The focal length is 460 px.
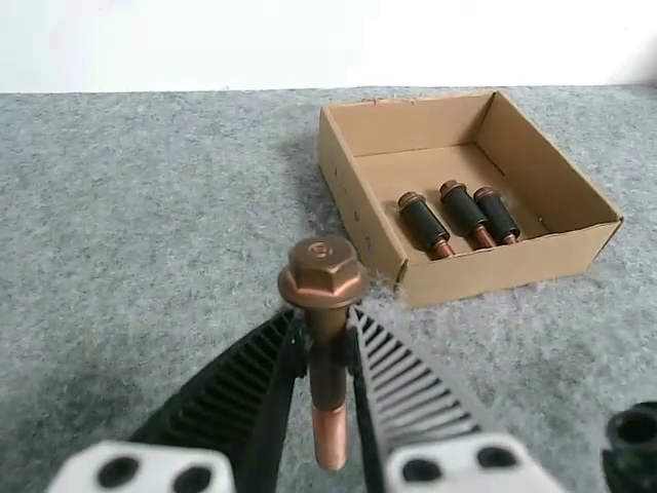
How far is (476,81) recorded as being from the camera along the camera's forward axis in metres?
0.484

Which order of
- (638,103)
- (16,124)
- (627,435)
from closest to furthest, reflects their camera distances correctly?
(627,435) < (16,124) < (638,103)

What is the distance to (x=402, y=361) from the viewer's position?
0.100 meters

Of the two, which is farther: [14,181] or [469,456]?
[14,181]

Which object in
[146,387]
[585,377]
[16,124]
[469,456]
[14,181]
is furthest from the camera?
[16,124]

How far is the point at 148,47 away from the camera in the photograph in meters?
0.397

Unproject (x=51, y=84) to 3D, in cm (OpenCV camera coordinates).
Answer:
(-24.0, -14.0, 40.3)

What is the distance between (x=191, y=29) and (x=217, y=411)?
384 millimetres

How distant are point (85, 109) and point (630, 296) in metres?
0.443

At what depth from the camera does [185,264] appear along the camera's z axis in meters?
0.293

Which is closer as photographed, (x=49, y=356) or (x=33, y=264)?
(x=49, y=356)

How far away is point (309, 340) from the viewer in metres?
0.115

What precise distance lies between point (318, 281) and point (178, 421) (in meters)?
0.040

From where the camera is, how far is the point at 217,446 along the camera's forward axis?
3.20 inches

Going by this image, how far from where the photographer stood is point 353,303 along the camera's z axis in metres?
0.105

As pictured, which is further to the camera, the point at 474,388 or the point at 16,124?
the point at 16,124

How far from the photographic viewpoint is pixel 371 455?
0.082 meters

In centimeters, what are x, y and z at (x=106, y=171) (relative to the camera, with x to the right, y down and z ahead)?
(-16.5, -5.6, 34.6)

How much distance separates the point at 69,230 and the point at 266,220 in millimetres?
127

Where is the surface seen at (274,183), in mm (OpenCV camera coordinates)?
(-41, -48, 354)

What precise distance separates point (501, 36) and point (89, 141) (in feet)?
1.268

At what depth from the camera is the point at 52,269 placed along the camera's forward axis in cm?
28.1

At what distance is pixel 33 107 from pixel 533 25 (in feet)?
1.514
